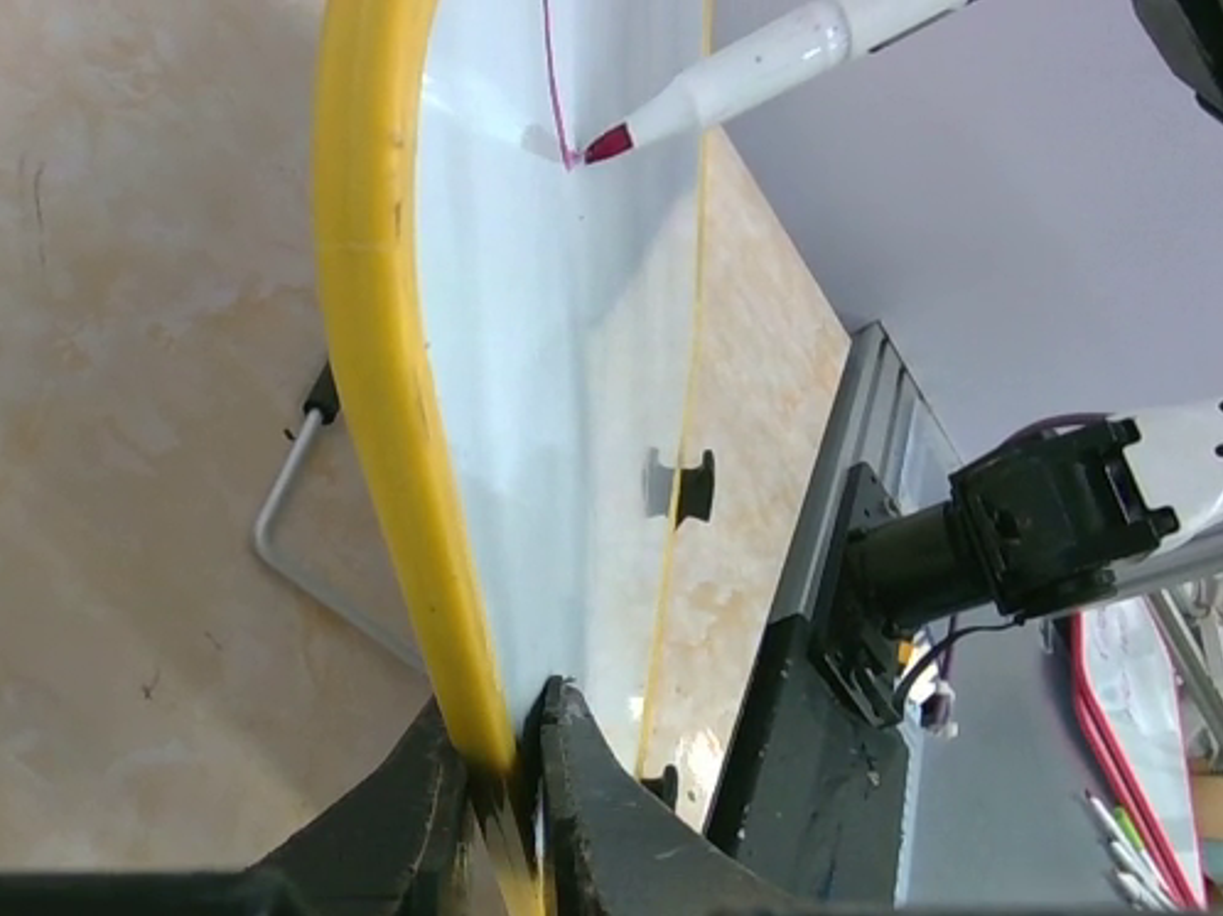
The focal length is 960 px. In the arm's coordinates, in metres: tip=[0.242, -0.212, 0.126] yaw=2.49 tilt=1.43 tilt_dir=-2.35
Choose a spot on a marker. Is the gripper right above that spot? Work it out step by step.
Marker: at (811, 40)
Going straight down, the gripper lands at: (170, 846)
Error right in the image ≈ -0.016 m, after correcting for the viewing angle (in raw pixels, the point is right of the landing spot)
Error up in the image ≈ 0.066 m
Image right, in the arm's axes = (cos(yaw), sin(yaw)) = (cos(2.49), sin(2.49)) = (-0.795, 0.606)
Image up, in the arm's axes = (-sin(yaw), cos(yaw)) = (-0.606, -0.795)
Move = error right · image right + error up · image up = -0.016 · (-0.795, 0.606) + 0.066 · (-0.606, -0.795) = (-0.027, -0.062) m
Goal = tip + move = (0.242, -0.212) + (-0.027, -0.062) = (0.215, -0.274) m
Length of the move = √((-0.027)² + (-0.062)²) = 0.068 m
Lined up (within 0.02 m)? 0.068 ≥ 0.02, so no
